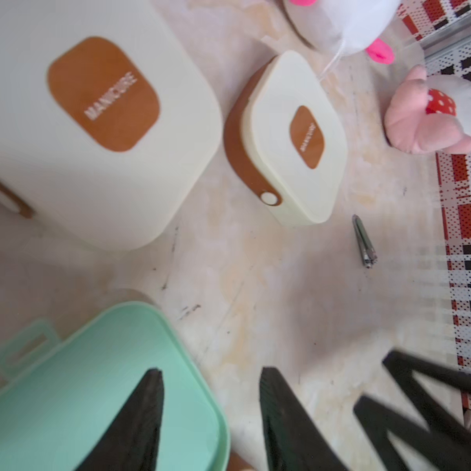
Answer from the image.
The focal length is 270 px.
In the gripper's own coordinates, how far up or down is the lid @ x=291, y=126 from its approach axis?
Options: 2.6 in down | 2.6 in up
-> 2.6 in up
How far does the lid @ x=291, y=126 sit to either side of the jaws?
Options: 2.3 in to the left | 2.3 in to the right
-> 2.3 in to the right
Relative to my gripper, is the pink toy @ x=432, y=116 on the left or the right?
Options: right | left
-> right
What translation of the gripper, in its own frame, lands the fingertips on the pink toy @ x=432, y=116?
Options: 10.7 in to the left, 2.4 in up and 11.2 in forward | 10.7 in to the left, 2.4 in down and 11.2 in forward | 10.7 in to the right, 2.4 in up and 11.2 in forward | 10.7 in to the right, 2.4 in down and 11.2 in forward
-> 10.7 in to the right, 2.4 in up and 11.2 in forward
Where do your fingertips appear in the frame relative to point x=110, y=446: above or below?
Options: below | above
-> above
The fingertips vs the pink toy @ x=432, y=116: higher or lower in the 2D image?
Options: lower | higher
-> lower
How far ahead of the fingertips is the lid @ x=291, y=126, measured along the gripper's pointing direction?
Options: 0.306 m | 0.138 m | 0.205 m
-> 0.138 m
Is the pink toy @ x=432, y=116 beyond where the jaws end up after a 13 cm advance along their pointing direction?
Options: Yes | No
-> Yes
